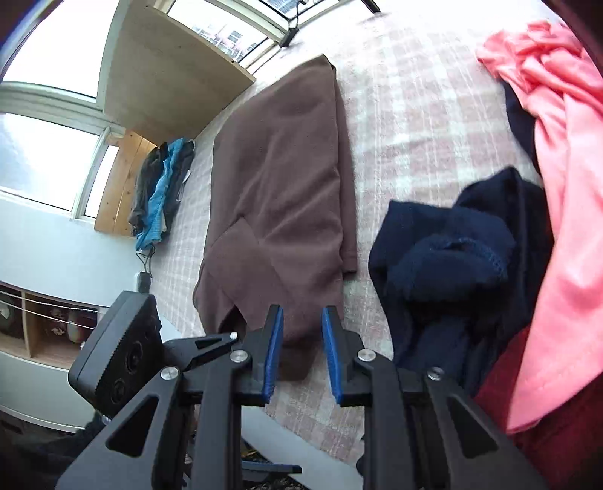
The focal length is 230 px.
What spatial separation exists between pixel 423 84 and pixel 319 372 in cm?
29.1

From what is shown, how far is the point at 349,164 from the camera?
200mm

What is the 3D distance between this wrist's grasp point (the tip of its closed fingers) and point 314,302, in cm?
4.6

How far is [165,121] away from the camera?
21.09 inches

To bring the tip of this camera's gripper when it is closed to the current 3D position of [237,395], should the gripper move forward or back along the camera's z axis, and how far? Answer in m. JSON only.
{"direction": "back", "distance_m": 0.066}

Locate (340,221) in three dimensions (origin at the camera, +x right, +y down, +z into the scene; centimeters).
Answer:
(3.1, -2.6, 18.8)

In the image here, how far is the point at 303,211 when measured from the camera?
19.1cm

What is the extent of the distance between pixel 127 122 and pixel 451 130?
34.70 inches

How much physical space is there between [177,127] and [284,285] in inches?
26.53

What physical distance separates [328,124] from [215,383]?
0.216 metres

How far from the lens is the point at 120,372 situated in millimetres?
90

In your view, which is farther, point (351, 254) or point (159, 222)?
point (159, 222)

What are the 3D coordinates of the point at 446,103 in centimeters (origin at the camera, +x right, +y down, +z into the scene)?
(12.7, -13.2, 14.4)

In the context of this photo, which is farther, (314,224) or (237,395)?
(314,224)

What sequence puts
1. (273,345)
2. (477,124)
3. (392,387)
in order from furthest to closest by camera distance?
(477,124)
(273,345)
(392,387)

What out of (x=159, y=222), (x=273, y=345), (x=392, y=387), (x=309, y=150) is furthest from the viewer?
(x=159, y=222)

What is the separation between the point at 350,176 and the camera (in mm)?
198

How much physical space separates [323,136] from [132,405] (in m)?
0.228

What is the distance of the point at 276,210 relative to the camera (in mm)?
206

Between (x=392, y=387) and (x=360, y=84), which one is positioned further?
(x=360, y=84)

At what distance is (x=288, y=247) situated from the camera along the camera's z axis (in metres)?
0.195

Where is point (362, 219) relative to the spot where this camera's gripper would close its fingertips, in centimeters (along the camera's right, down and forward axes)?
(4.8, -6.4, 5.8)

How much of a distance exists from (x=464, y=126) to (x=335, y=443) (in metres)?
0.292

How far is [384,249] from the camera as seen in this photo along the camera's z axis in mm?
153

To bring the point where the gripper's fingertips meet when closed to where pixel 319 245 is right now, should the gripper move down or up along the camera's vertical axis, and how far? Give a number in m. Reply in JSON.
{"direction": "up", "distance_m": 0.041}

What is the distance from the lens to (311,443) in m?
0.169

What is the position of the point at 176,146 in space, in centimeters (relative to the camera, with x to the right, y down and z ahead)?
(-37.0, -31.2, 55.9)
